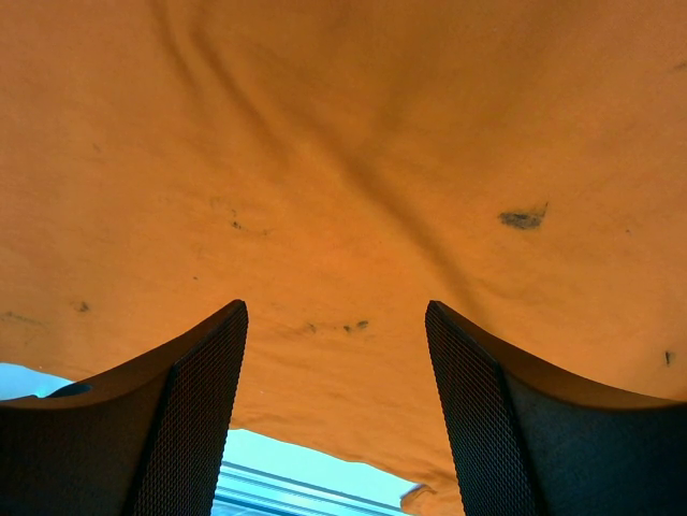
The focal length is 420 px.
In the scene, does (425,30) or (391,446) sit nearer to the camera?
(425,30)

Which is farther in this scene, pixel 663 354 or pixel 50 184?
pixel 663 354

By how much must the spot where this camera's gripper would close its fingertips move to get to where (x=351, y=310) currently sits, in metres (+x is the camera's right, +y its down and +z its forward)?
(0.007, 0.011, 0.096)

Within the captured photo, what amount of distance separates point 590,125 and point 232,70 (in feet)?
0.49

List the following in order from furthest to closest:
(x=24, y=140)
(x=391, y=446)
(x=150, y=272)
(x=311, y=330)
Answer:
(x=391, y=446), (x=311, y=330), (x=150, y=272), (x=24, y=140)

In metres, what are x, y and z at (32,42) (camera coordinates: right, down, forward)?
(-0.123, -0.086, 0.164)

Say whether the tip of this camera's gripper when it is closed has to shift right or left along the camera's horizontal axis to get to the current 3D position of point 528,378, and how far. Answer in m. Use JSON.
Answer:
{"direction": "right", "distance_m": 0.040}

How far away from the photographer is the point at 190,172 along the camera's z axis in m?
0.20

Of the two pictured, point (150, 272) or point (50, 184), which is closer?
point (50, 184)

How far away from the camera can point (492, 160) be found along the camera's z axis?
0.18 metres

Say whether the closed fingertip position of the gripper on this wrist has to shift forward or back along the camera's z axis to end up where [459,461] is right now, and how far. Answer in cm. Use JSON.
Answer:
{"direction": "back", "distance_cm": 3.5}

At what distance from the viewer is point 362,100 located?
0.17m

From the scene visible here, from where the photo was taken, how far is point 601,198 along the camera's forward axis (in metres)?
0.19

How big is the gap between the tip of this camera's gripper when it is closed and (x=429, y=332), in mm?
35

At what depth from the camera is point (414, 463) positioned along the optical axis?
35.1 cm

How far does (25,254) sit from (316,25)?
202 millimetres

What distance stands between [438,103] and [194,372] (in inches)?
5.40

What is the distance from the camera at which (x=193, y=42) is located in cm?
16.2

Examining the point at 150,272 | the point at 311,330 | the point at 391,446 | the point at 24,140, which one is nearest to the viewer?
the point at 24,140

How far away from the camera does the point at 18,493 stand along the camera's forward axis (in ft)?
0.16

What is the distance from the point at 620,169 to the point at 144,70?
20.6cm

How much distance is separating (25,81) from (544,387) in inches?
8.61

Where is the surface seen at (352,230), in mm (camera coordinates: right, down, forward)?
(4, -15, 211)

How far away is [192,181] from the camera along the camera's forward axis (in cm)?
19.9

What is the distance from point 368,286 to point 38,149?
0.568 ft

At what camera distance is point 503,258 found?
0.710 ft

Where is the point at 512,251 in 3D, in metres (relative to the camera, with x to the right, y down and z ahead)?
(0.085, -0.005, 0.213)
